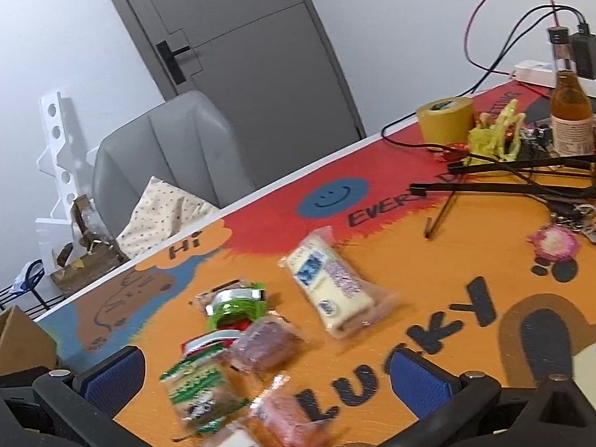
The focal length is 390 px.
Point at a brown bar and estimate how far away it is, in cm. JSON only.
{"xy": [267, 345], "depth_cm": 28.9}
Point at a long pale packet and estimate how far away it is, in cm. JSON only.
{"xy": [332, 285], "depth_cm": 30.3}
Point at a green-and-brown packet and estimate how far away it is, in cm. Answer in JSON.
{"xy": [204, 390], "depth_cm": 27.9}
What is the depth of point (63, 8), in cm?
147.6
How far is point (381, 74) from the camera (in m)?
1.453
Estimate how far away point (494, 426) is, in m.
0.076
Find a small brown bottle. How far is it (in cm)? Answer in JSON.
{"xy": [570, 113], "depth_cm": 29.3}
